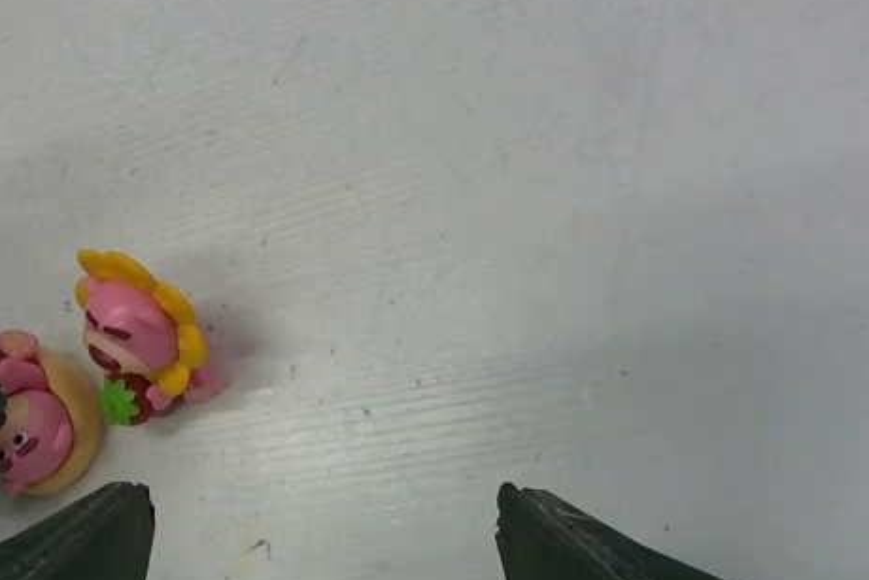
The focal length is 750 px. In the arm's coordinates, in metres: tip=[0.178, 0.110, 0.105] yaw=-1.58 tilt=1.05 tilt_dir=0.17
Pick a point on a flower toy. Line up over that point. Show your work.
Flower toy: at (144, 337)
Spot straight below the gripper: (412, 479)
Error right in the picture ~ -0.079 m
Error up in the picture ~ 0.045 m
Picture right, in the arm's axes = (cos(yaw), sin(yaw)) = (cos(-1.58), sin(-1.58)) = (-0.009, -1.000)
Picture up, in the arm's axes = (-sin(yaw), cos(yaw)) = (1.000, -0.009)
Move = error right * picture right + error up * picture up = -0.079 * (-0.009, -1.000) + 0.045 * (1.000, -0.009) = (0.046, 0.079) m
New position = tip + move = (0.178, 0.110) + (0.046, 0.079) = (0.224, 0.189) m
Length of the move = sqrt(0.046**2 + 0.079**2) = 0.091 m
Lined up to begin with (within 0.02 m)? 0.091 >= 0.02, so no
